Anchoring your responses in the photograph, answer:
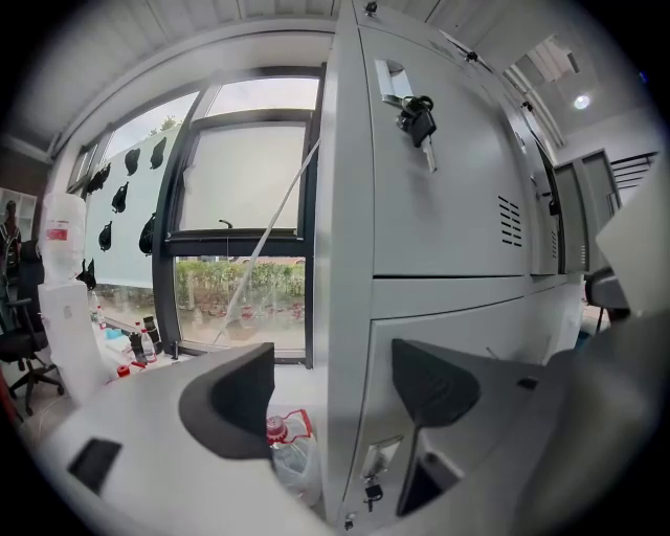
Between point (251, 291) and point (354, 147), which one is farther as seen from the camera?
point (251, 291)

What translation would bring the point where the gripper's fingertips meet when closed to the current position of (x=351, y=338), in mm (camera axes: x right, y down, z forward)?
(4, 0, 1)

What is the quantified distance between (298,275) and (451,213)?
84.6 cm

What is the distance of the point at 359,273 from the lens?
0.362 ft

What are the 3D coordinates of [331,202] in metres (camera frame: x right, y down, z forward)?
(-0.003, -0.046, 0.108)

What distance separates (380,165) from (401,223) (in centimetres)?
4.9

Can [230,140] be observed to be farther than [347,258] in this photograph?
Yes

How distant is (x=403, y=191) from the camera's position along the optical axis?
4.49 inches

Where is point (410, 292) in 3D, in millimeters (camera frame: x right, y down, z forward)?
(60, 20, 118)

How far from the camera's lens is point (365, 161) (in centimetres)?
10.8

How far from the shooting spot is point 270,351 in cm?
7.7

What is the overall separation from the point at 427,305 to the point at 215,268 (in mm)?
1030

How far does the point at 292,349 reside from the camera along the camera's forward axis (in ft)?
2.900

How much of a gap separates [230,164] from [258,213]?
38.6cm

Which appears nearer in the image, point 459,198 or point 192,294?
point 459,198

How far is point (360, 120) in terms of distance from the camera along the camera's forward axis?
10.6cm

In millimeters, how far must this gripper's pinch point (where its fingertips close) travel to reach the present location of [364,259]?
61

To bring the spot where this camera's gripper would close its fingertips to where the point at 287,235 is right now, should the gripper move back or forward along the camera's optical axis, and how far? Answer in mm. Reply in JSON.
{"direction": "forward", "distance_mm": 672}

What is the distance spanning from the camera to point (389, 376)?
0.382 feet

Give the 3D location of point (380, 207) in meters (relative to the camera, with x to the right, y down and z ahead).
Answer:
(0.034, -0.045, 0.111)

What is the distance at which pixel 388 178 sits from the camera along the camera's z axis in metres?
0.112

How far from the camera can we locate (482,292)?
0.436 feet

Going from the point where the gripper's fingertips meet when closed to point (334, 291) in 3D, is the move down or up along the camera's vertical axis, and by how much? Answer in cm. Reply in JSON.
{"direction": "up", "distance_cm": 3.7}

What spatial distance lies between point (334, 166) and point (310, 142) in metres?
0.949

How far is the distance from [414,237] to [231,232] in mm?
880
